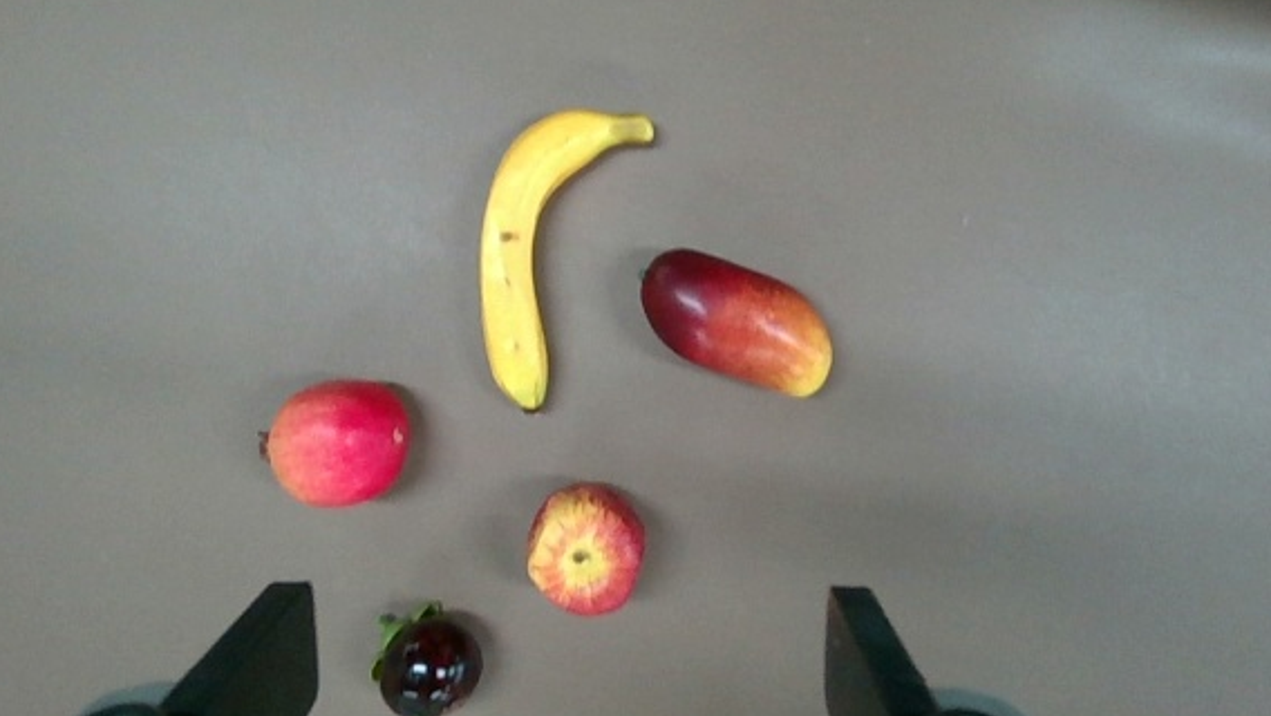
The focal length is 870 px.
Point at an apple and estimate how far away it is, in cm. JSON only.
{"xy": [585, 538], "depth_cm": 48.8}
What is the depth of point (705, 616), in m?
0.55
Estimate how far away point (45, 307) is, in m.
0.56
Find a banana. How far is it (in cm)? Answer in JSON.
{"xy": [560, 142], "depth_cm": 52.1}
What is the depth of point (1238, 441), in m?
0.54
